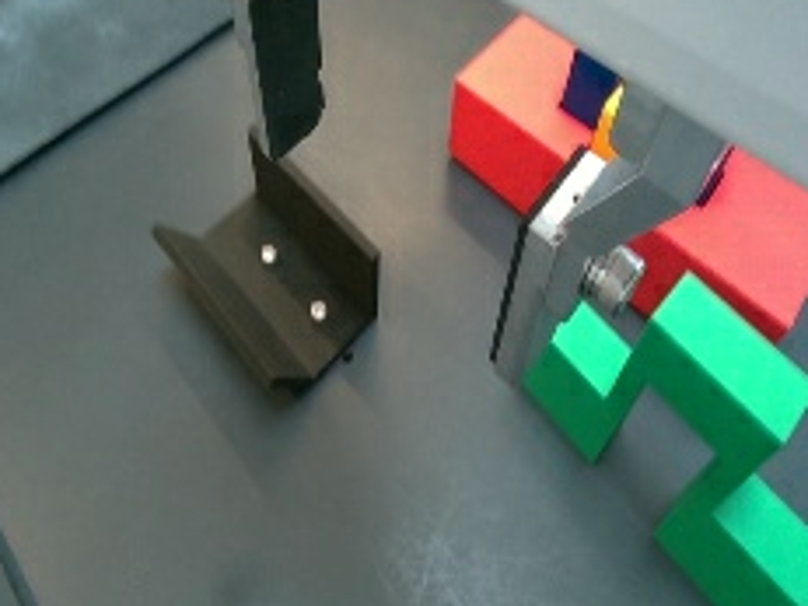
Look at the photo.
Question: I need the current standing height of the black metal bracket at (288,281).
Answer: 4.6 centimetres

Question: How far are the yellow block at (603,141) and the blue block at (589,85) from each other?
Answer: 3.1 centimetres

